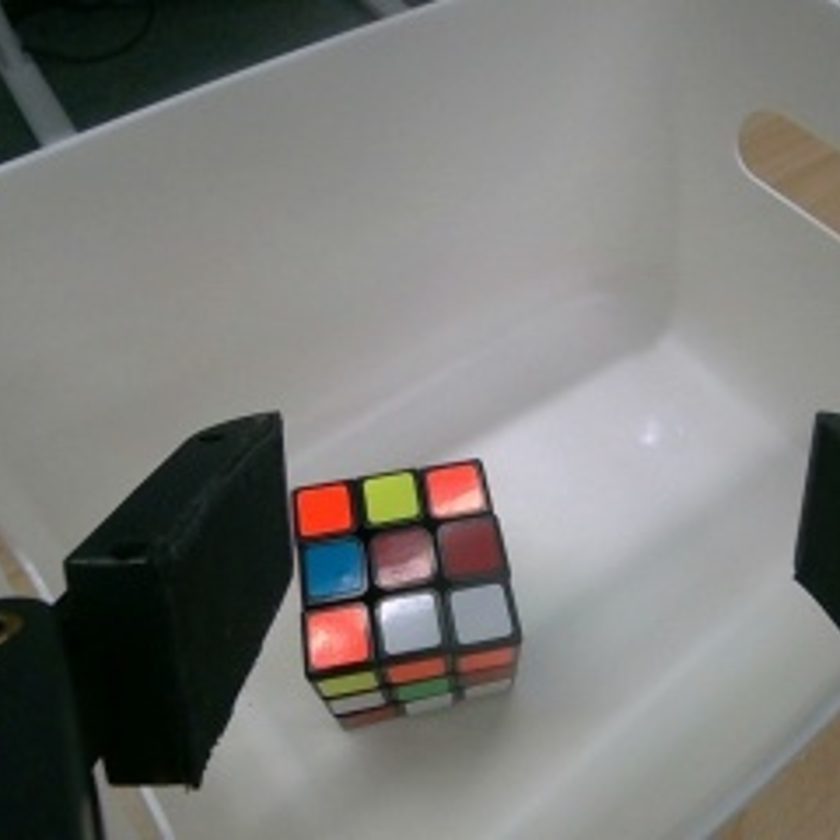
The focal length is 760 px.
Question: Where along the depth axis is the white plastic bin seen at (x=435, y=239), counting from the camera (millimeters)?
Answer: 265

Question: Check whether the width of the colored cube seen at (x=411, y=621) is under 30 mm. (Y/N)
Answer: N.

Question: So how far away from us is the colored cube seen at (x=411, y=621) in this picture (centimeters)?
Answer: 19.7

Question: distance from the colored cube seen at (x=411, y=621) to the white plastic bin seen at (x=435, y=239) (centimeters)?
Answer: 13.4

